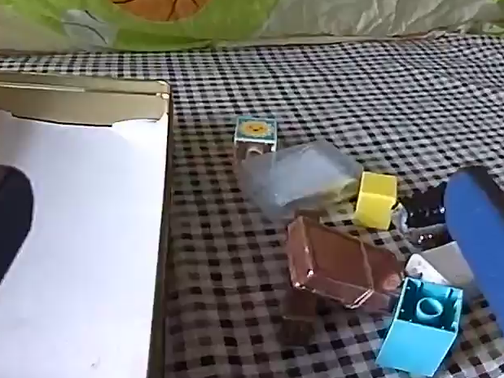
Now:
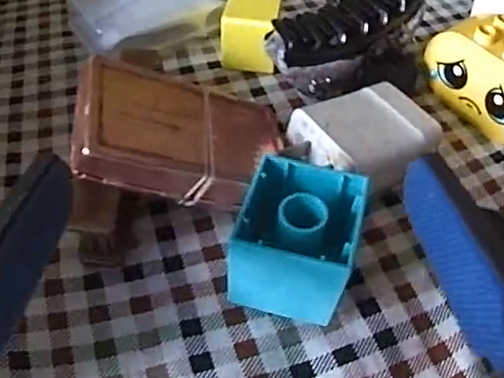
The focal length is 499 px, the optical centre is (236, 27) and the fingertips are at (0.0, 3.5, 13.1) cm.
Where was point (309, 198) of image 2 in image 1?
[432, 300]
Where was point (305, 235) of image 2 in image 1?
[431, 319]
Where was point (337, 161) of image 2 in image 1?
[442, 282]
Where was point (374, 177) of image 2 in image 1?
[465, 290]
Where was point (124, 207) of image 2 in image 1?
[315, 308]
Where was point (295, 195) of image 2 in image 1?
[425, 298]
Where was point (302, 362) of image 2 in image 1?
out of view
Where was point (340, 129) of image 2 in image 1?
[439, 266]
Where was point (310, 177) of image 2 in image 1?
[432, 288]
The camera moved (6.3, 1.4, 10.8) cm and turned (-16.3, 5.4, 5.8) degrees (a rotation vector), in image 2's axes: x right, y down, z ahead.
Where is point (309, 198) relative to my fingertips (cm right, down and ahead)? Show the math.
In image 1: (432, 300)
Lens distortion: too large to triangulate
Depth by eye ~ 12.7 cm
Right of the camera ~ 1.9 cm
Down from the camera ~ 4.6 cm
Offset = (right, down, depth) - fingertips = (1.9, 4.6, 12.7) - (0.0, 3.5, 13.1) = (1.9, 1.1, -0.4) cm
Would closing now pinch that exact spot? yes
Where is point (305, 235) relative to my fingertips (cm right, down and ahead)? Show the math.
In image 1: (431, 319)
Lens distortion: too large to triangulate
Depth by eye ~ 11.8 cm
Right of the camera ~ 1.8 cm
Down from the camera ~ 5.3 cm
Offset = (right, down, depth) - fingertips = (1.8, 5.3, 11.8) - (0.0, 3.5, 13.1) = (1.8, 1.8, -1.3) cm
Would closing now pinch that exact spot? maybe
